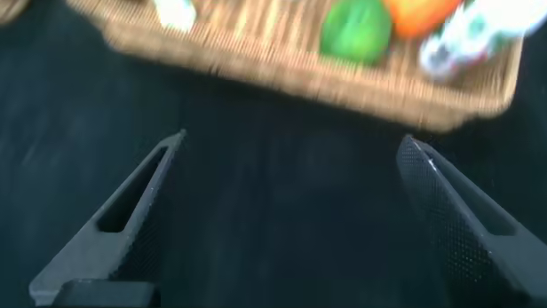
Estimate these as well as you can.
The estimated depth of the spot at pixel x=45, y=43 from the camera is 0.307 meters.
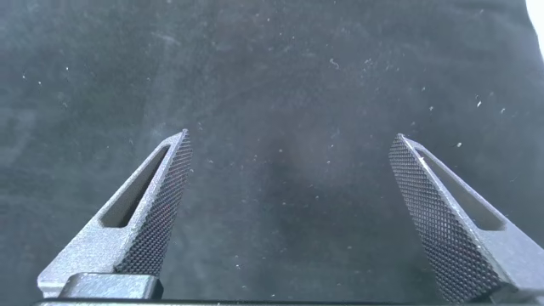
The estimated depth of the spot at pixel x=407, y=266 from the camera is 0.179 meters.
